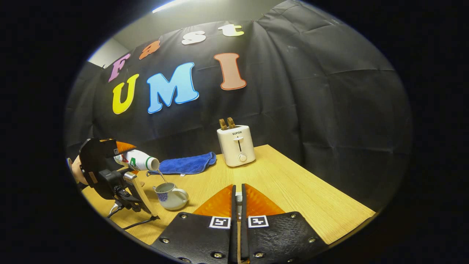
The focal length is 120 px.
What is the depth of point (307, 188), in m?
0.20
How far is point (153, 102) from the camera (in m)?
0.59
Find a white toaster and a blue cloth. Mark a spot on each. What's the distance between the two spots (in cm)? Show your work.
White toaster: at (235, 138), depth ≈ 43.1 cm
Blue cloth: at (191, 165), depth ≈ 47.1 cm
Gap across the image ≈ 23.4 cm
Depth gap = 47.1 − 43.1 = 4.0 cm
Distance = √(gap across the image² + depth gap²) = √(23.4² + 4.0²) = 23.7 cm
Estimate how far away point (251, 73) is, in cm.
67.1
